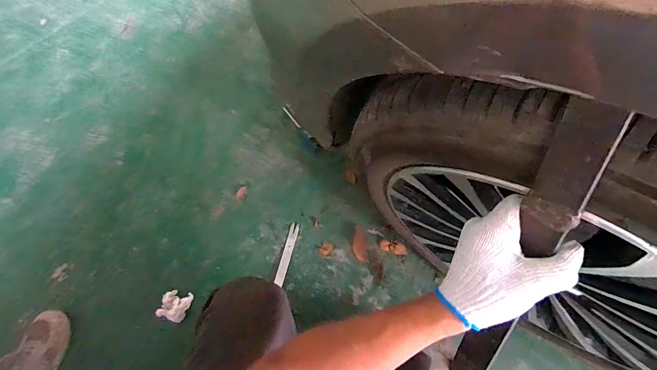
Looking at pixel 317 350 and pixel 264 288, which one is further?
pixel 264 288

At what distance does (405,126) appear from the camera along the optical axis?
1.271 feet

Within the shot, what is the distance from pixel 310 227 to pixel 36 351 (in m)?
0.670

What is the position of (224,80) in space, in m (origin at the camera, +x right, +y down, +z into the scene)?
(-0.310, -0.312, 1.002)

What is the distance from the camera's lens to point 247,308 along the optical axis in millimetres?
472

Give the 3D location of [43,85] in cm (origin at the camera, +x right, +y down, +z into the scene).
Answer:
(-94.8, -33.2, 111.8)

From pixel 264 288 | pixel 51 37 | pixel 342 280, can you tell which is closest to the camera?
pixel 264 288

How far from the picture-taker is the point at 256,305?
1.557 feet

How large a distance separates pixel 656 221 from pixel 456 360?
0.281 meters

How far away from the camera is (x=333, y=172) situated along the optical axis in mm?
904

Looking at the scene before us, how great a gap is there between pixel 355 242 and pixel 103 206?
708 millimetres

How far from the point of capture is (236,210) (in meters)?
0.925

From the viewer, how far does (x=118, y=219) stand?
929 mm

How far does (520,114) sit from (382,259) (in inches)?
24.35

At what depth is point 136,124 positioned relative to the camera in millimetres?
1017

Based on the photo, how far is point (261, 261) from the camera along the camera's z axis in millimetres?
861

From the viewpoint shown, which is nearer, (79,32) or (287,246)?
(287,246)

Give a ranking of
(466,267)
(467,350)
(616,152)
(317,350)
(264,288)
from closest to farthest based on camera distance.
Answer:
(616,152), (466,267), (317,350), (467,350), (264,288)

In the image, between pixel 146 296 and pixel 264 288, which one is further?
pixel 146 296

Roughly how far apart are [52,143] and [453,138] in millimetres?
1238

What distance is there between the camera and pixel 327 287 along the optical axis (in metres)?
0.841

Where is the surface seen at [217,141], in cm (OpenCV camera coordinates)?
(-34.0, -13.2, 102.4)

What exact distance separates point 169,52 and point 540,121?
1.106m
